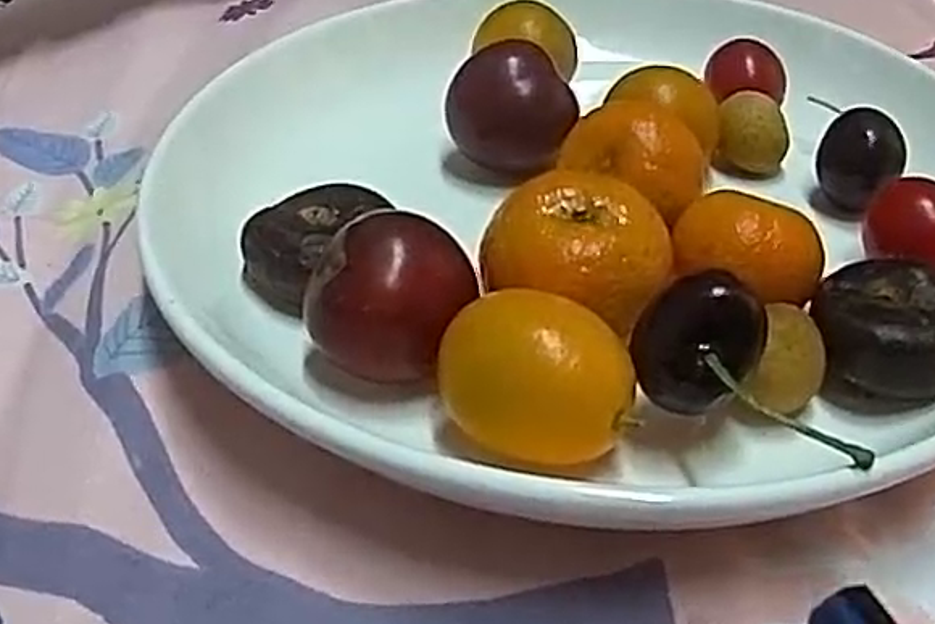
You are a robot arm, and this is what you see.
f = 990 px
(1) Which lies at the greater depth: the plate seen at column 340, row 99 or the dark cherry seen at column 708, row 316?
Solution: The plate
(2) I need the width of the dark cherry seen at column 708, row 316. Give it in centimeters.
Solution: Approximately 3.0 cm
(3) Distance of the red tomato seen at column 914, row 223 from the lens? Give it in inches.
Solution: Approximately 9.2 in
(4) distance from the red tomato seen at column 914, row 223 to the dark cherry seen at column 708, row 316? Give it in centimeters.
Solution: Approximately 8.8 cm
